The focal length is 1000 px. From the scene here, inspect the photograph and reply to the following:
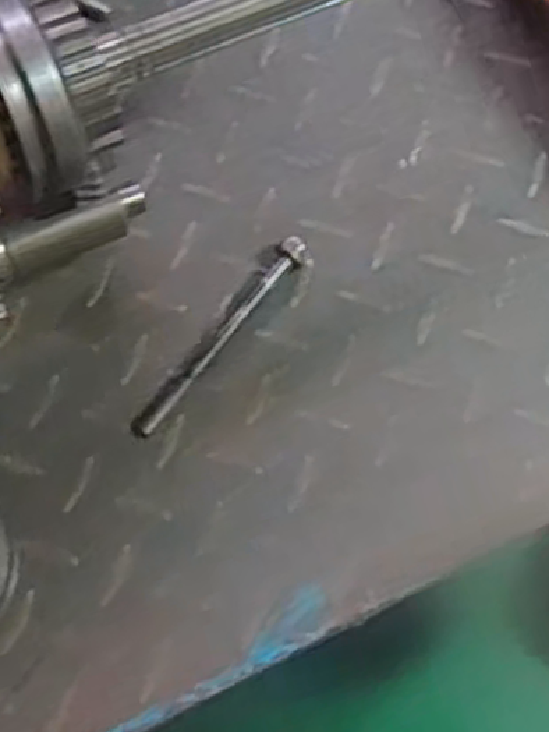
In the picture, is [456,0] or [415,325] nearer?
[415,325]

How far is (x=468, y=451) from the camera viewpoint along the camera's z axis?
415mm

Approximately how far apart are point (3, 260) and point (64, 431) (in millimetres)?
79

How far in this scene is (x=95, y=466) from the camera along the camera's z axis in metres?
0.41

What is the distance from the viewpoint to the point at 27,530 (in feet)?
1.34

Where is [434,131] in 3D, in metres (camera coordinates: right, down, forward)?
(0.075, -0.110, 0.460)

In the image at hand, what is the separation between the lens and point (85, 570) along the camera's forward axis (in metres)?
0.40

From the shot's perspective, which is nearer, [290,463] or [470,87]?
[290,463]

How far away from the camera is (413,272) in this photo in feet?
1.44

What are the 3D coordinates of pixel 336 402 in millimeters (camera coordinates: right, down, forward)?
(26, 14, 424)

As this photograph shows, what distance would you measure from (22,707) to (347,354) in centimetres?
18.6

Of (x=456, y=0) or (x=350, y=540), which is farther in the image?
(x=456, y=0)

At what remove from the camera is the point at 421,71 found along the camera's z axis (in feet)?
1.54

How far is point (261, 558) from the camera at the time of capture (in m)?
0.40

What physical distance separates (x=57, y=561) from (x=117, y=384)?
0.244ft

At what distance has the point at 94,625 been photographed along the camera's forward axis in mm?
397

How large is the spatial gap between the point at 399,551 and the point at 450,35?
24.6cm

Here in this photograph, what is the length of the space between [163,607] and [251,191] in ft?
0.60

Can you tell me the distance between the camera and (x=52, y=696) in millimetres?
389

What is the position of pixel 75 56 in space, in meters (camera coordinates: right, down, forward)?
(-0.065, -0.101, 0.321)

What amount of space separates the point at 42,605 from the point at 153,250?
15.4 centimetres
